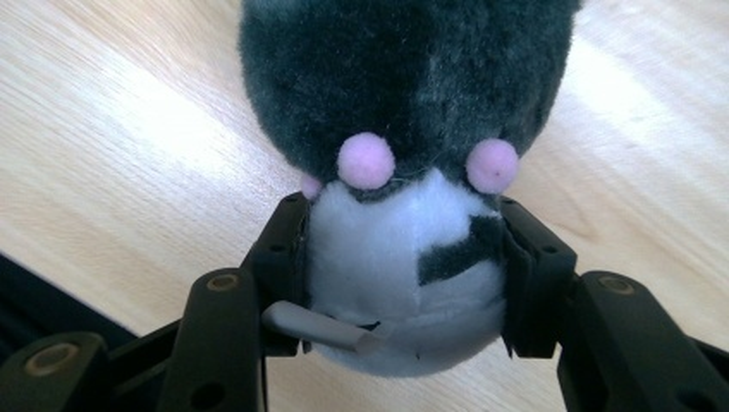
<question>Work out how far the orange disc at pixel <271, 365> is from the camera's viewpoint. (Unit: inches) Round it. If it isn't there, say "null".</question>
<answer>null</answer>
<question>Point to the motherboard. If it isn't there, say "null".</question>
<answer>null</answer>
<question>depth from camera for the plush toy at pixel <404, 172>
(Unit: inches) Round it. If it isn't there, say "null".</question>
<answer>3 in</answer>
